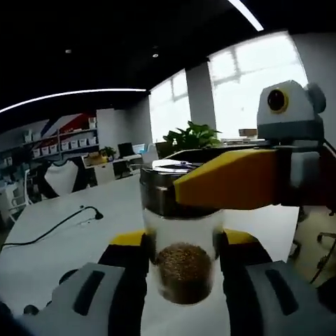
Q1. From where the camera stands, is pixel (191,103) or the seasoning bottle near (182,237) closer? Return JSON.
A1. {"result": "seasoning bottle near (182,237)"}

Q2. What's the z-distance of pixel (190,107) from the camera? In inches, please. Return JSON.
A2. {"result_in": 116.5}

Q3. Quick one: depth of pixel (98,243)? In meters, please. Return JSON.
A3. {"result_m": 0.373}

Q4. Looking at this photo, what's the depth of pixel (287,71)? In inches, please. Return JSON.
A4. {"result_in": 49.0}

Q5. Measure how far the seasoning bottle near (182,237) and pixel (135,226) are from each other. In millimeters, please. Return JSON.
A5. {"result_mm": 429}

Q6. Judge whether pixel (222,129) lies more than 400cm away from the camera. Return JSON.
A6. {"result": false}

